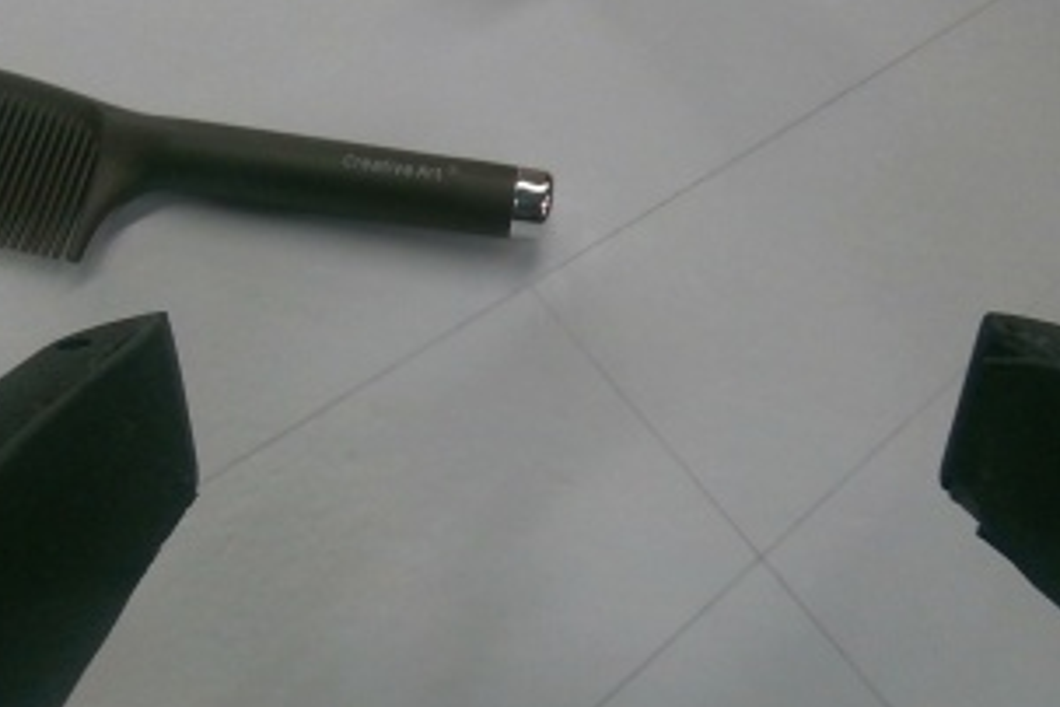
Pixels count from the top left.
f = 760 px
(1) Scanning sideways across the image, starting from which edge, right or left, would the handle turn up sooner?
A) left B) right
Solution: A)
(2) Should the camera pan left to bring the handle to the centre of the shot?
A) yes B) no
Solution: A)
